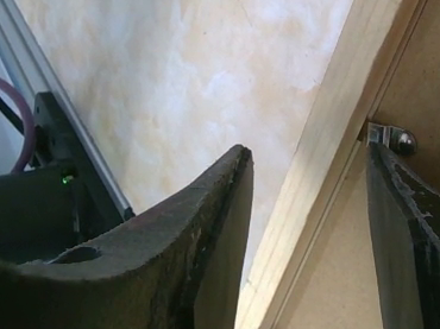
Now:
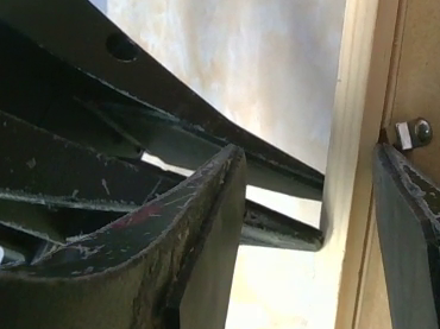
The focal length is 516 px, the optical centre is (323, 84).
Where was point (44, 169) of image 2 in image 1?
moved
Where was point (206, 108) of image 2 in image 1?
moved
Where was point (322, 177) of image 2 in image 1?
moved
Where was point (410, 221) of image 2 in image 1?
on the gripper
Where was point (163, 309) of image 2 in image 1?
on the gripper
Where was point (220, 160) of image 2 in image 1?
on the gripper
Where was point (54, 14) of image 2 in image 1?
moved
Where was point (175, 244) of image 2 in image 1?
on the gripper
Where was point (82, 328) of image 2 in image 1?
on the gripper
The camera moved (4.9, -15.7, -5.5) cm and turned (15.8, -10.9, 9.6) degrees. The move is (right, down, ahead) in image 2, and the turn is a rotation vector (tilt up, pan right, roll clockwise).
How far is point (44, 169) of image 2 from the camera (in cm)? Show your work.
Same point in image 1: it moved, so can't triangulate
Depth by eye ≈ 12.7 cm
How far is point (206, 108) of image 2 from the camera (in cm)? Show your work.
Same point in image 1: it moved, so can't triangulate
Depth by eye ≈ 15.4 cm
